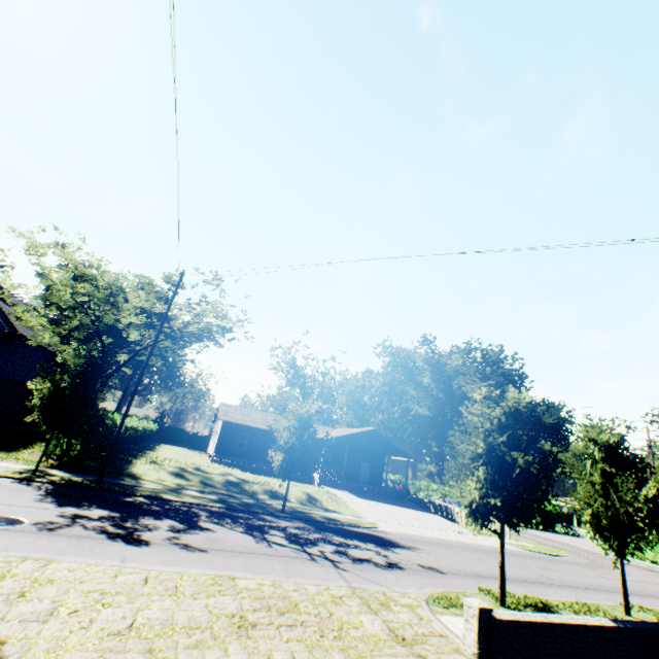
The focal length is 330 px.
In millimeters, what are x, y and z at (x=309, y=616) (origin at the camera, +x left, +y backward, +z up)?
(440, -7219, -6283)

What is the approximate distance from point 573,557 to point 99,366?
3401 centimetres

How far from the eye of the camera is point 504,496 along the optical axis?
10.9m

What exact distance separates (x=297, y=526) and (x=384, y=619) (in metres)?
9.17

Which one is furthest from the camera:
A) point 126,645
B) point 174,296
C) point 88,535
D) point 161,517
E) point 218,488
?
point 218,488

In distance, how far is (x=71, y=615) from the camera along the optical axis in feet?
18.4

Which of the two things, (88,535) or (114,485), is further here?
(114,485)

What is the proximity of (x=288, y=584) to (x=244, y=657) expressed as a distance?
3.72 meters

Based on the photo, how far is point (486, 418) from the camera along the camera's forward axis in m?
11.7

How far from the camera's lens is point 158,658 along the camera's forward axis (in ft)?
16.1

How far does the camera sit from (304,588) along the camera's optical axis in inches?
342

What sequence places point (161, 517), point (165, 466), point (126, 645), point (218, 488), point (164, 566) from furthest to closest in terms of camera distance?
point (165, 466)
point (218, 488)
point (161, 517)
point (164, 566)
point (126, 645)

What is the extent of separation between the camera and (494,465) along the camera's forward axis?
37.0ft

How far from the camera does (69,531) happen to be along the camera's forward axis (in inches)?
369

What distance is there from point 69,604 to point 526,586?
1605cm

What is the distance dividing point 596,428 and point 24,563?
2010cm

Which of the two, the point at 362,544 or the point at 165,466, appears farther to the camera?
the point at 165,466

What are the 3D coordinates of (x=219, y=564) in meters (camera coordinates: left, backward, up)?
(3.06, -9.20, -6.57)

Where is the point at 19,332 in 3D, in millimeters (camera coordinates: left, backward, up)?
(24585, -26094, -204)

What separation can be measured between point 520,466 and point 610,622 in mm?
3974

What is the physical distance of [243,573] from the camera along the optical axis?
29.3 ft

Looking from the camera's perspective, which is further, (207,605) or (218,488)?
(218,488)

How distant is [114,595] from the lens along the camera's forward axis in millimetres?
6418
